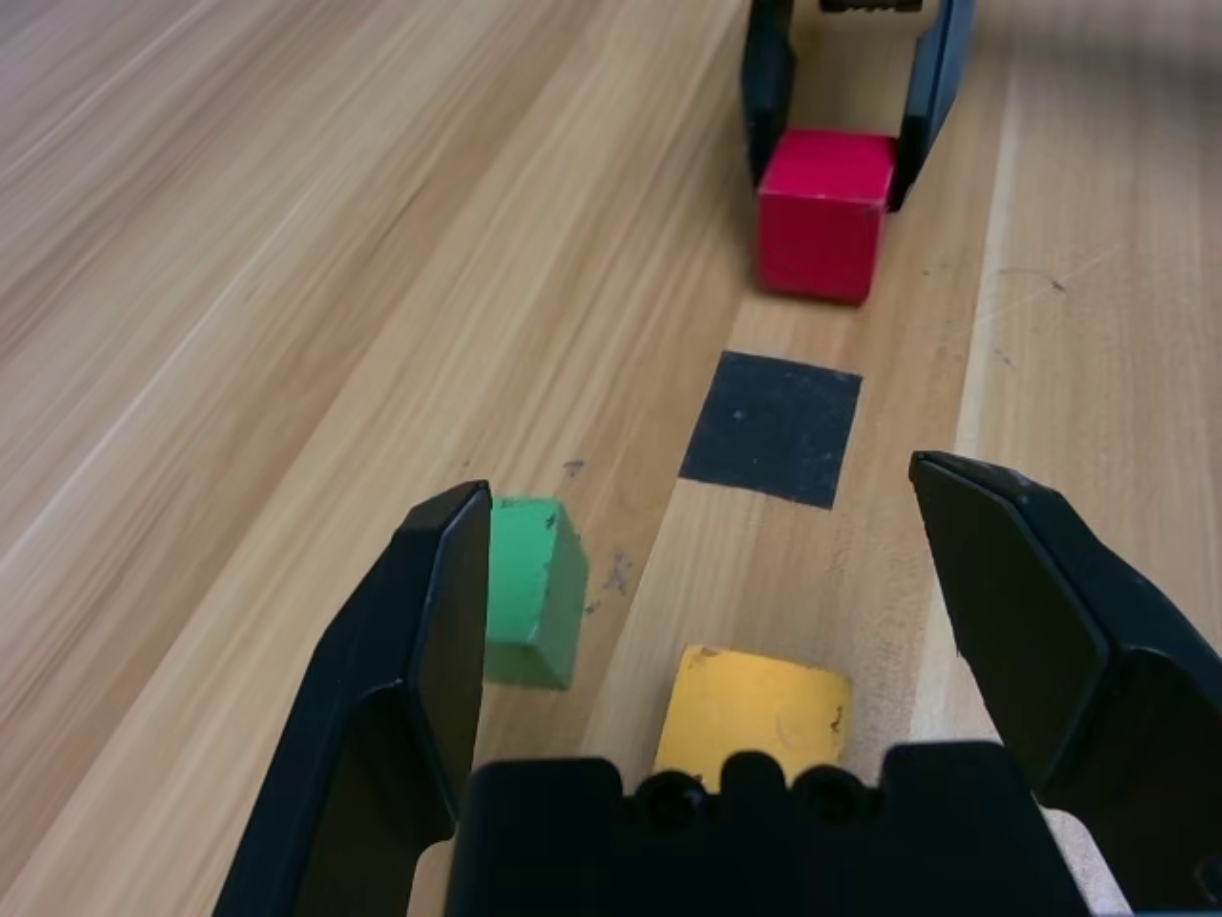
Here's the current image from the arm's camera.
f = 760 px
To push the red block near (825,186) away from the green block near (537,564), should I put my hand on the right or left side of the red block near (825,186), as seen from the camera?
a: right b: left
b

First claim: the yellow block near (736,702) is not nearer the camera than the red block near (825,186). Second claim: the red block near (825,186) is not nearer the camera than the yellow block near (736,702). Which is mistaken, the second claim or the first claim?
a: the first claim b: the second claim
a

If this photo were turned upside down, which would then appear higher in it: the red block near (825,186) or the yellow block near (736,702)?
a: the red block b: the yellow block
b

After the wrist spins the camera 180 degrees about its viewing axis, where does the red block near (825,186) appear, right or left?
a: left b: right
a

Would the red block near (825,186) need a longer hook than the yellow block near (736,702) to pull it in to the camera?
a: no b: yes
b

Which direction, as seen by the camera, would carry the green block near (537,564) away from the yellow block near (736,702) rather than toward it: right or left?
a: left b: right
a

